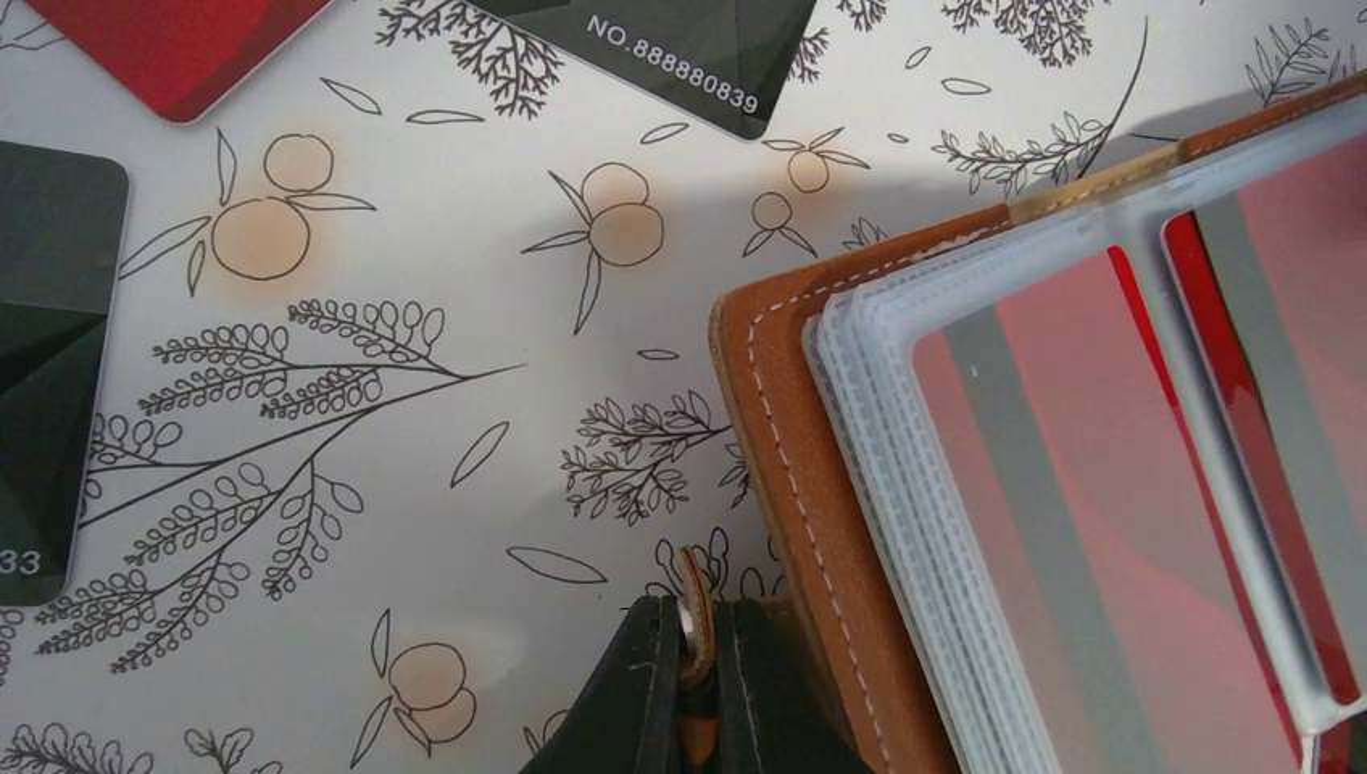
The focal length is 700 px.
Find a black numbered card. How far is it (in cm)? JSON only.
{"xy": [63, 189], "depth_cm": 8.3}
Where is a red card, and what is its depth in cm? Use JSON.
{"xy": [178, 49], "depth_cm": 8.7}
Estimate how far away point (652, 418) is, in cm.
10.0
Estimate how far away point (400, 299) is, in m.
0.092
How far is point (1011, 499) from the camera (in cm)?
8.1
